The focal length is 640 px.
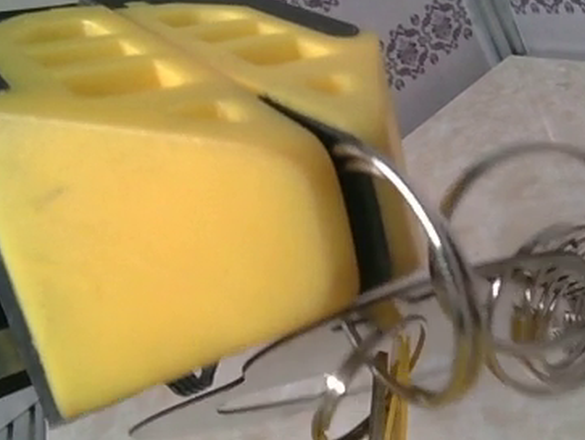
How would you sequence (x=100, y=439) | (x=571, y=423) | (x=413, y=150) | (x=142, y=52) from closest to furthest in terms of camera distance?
(x=142, y=52)
(x=571, y=423)
(x=100, y=439)
(x=413, y=150)

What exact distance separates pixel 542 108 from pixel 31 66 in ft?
2.141

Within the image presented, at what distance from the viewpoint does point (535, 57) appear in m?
0.745

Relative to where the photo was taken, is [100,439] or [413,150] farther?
[413,150]

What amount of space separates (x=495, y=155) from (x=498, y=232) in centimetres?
12.6

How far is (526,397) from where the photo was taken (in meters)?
0.381

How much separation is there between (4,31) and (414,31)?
0.770m

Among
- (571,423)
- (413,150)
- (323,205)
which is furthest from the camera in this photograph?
(413,150)

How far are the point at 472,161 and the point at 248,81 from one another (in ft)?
1.981

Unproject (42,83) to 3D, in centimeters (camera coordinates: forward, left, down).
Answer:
(6.8, 2.5, -1.4)

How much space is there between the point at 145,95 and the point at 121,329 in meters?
0.023

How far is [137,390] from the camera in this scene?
65 millimetres

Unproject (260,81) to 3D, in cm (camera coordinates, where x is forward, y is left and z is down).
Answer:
(6.8, 0.3, -1.4)

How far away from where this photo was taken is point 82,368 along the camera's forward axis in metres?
0.066

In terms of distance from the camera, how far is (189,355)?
2.43 inches

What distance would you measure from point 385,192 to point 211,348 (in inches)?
0.88

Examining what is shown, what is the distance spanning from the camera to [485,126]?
685mm

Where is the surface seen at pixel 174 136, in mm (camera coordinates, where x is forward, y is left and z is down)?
(57, 10, -7)

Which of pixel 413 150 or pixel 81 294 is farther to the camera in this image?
pixel 413 150

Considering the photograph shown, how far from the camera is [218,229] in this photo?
5.7 cm

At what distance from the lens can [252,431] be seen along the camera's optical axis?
50.8 centimetres

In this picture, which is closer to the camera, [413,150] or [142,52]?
[142,52]

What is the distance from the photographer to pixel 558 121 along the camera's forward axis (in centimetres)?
61.0
